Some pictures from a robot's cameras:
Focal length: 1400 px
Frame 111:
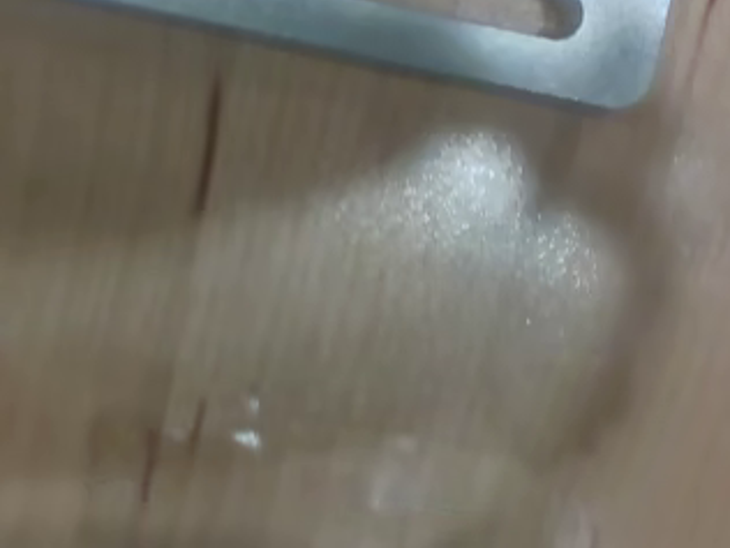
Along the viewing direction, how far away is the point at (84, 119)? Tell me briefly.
17.9 centimetres or so.

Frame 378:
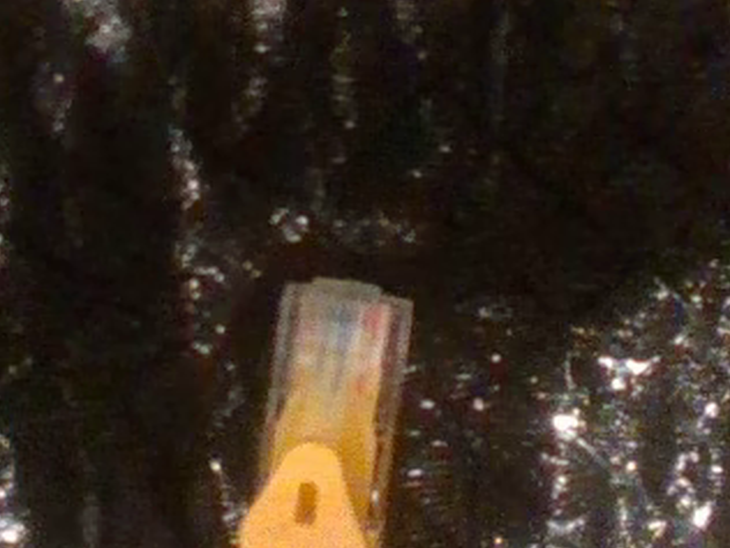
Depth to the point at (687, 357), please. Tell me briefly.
About 13.6 centimetres from the camera.

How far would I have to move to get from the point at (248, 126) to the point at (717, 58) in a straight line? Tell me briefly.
Best guess: 4.1 centimetres.

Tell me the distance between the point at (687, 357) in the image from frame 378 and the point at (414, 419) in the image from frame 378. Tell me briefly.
Estimated: 2.7 centimetres.

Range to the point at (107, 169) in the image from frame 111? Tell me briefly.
About 18.0 centimetres.

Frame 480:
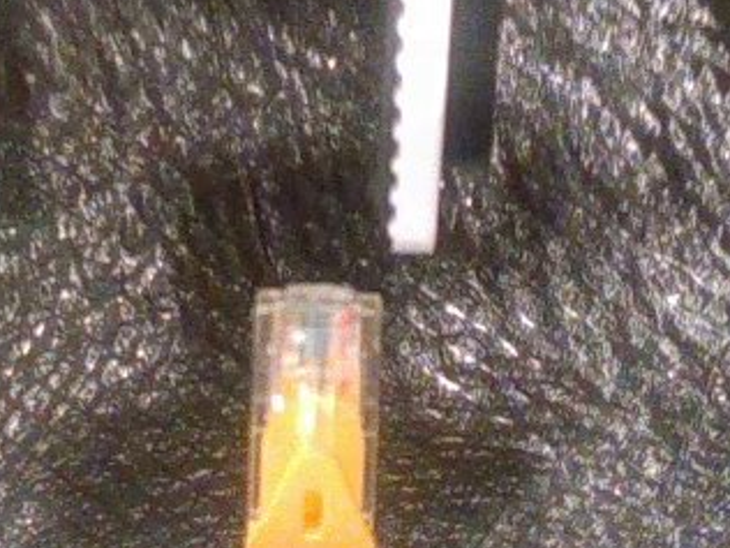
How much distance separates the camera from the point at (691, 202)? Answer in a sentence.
It's about 40.4 centimetres away.

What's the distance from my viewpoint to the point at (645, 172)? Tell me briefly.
Maybe 40.5 centimetres.

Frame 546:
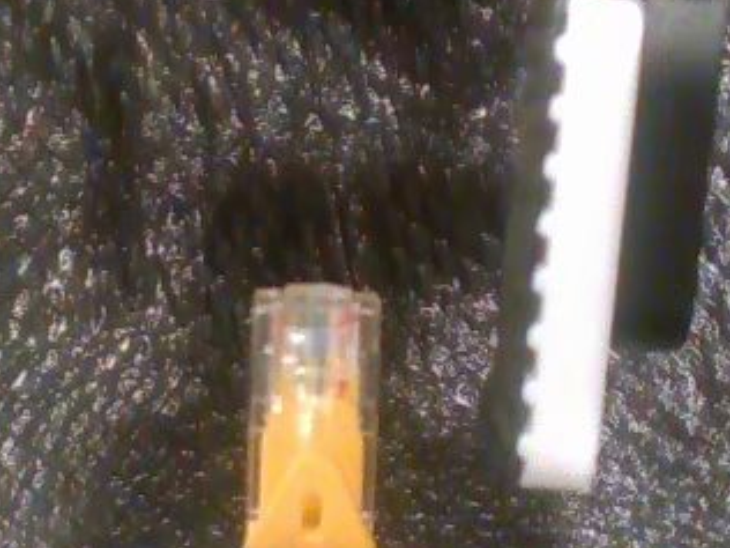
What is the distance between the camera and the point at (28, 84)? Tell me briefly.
41.1 centimetres or so.

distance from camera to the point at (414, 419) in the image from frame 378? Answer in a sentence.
The point at (414, 419) in the image from frame 378 sits about 13.6 centimetres away.

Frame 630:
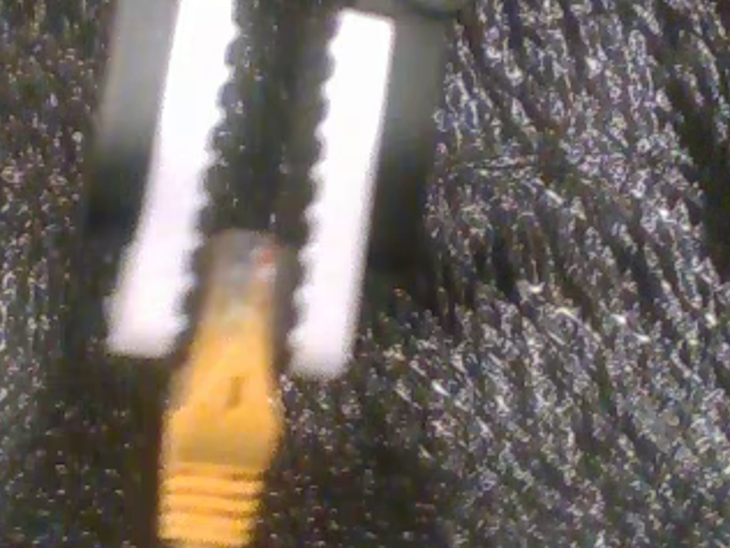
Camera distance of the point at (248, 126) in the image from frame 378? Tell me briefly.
12.3 centimetres from the camera.

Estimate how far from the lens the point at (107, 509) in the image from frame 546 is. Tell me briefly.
Around 39.2 centimetres.

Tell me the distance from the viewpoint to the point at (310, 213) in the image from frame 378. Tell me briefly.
12.6 centimetres from the camera.

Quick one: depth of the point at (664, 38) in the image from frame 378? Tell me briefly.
About 12.3 centimetres.

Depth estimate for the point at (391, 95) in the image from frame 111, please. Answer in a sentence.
It's 18.4 centimetres away.

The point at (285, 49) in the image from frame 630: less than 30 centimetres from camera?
no

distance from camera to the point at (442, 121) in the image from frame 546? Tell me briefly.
Close to 40.9 centimetres.

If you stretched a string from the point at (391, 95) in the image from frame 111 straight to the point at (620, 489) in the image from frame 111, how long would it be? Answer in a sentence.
I'd say 6.2 centimetres.

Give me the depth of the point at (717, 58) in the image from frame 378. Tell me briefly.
Depth: 12.4 centimetres.

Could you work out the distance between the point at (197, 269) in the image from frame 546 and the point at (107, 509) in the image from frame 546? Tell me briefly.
Approximately 7.3 centimetres.

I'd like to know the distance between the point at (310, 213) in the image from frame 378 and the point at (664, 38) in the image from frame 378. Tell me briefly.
About 3.4 centimetres apart.

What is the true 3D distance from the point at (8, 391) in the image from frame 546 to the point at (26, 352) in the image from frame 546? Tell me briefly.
About 1.2 centimetres apart.

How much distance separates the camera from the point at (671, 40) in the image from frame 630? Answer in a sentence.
I'd say 47.0 centimetres.

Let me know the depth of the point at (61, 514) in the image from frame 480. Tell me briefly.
Maybe 38.9 centimetres.

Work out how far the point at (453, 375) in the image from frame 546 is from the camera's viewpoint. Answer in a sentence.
It's 39.8 centimetres away.

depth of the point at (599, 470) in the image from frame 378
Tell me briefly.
Close to 14.0 centimetres.

